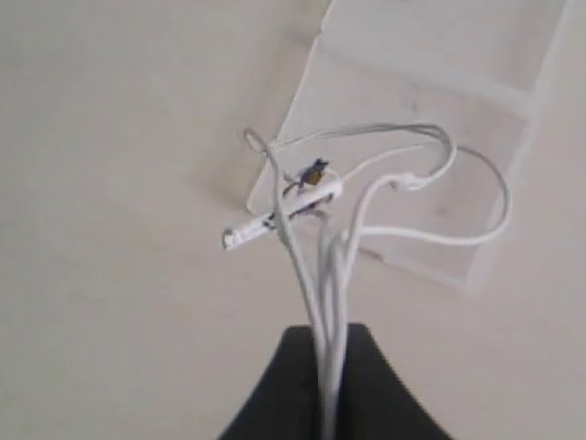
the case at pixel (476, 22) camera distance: 12.5 inches
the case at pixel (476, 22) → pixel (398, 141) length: 2.8 inches
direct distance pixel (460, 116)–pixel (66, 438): 9.3 inches
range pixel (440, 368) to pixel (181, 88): 7.3 inches
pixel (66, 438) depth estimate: 12.0 inches
